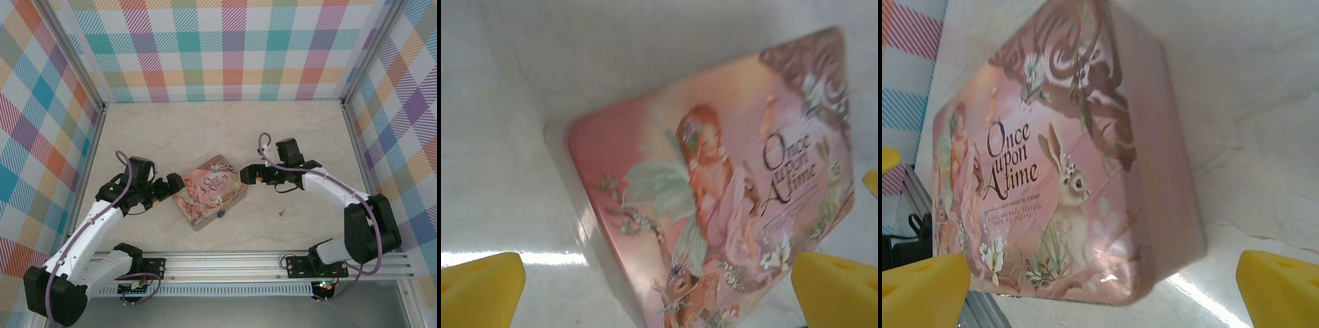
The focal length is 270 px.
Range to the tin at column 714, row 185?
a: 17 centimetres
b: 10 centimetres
a
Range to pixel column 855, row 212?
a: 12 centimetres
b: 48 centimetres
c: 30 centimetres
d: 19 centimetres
b
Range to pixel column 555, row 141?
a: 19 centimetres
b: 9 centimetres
a
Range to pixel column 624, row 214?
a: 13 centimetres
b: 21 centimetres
a
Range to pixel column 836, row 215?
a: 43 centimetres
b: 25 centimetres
b
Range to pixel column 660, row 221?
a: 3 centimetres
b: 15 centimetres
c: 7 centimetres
b
